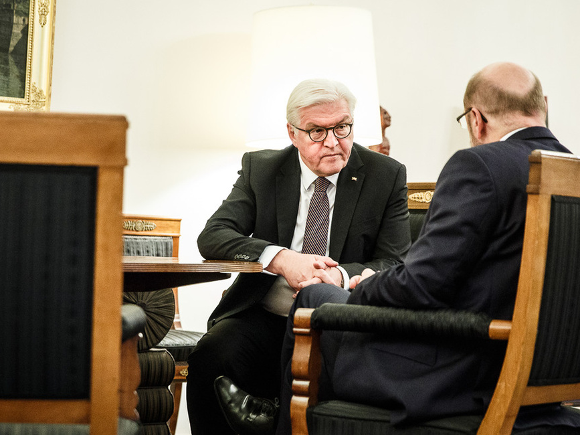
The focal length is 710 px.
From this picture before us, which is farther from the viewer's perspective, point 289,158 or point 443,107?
point 443,107

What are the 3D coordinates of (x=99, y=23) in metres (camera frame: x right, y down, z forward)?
(-1.20, -1.22, 4.44)

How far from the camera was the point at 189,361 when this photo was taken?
106 inches

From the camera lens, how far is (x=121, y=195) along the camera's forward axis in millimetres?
1301

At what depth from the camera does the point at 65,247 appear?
129 centimetres

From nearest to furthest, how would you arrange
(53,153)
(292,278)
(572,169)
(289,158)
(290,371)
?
(53,153) < (572,169) < (290,371) < (292,278) < (289,158)

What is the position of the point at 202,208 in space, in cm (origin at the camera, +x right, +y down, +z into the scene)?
(-57, -6, 462)

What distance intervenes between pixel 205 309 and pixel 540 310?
3267 mm

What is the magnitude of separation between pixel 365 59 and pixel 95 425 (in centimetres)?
299

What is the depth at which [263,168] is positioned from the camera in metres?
2.94

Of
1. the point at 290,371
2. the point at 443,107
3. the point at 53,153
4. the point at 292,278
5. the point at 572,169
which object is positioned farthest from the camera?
the point at 443,107

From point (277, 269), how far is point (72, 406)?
52.3 inches

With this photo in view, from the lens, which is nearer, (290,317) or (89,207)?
(89,207)

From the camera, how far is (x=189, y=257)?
4573 millimetres

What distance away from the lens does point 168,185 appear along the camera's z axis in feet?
14.9

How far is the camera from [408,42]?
199 inches

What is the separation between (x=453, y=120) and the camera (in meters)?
5.16

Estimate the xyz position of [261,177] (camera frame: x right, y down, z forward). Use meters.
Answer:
(-0.12, -0.17, 2.92)

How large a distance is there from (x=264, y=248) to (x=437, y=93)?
9.71 ft

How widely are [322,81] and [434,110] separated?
96.2 inches

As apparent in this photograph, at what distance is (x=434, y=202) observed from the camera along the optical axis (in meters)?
1.85

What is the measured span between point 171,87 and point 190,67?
19cm
